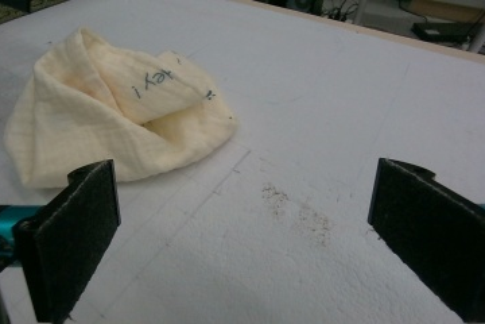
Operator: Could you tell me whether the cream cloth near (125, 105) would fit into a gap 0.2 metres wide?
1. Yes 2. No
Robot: 1
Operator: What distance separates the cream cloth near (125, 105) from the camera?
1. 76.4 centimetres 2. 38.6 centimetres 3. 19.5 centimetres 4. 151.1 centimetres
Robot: 3
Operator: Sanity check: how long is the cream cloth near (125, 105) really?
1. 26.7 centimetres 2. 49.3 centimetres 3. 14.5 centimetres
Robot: 3
